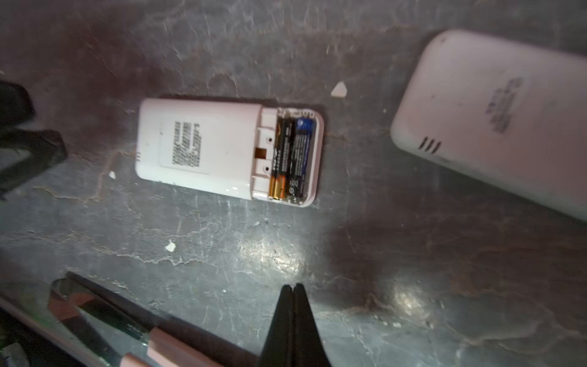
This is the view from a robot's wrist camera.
Is the opened remote seen at (203,146) at less than 5 centimeters from the camera? True or false?
False.
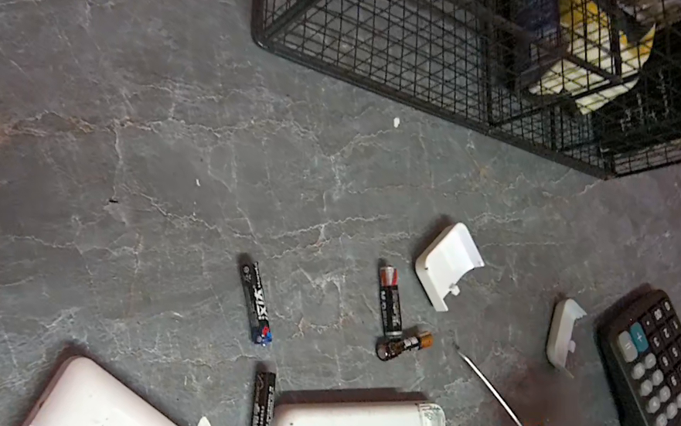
Is the white cover seen at (447,261) at less than 94 centimeters from the camera? True or false?
True.
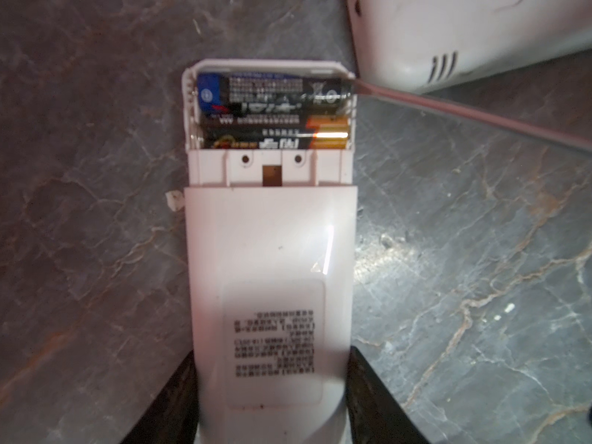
Is the point at (117,299) at less than 5 centimeters from the camera? True or false?
False.
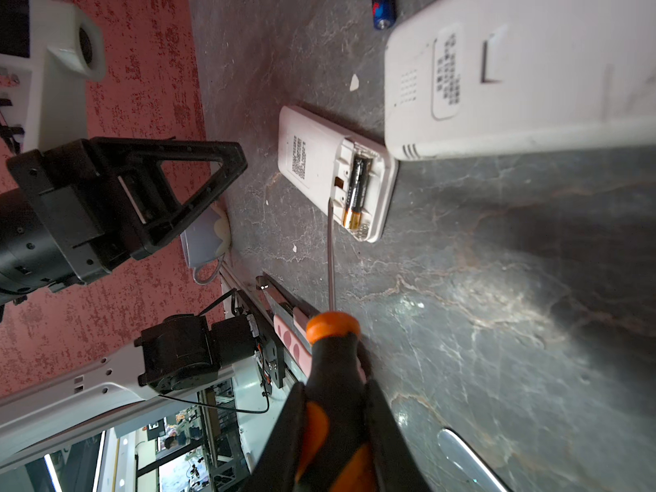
Is the battery seen at (357,192) at less than 7.3 centimeters from the camera? True or false?
False.
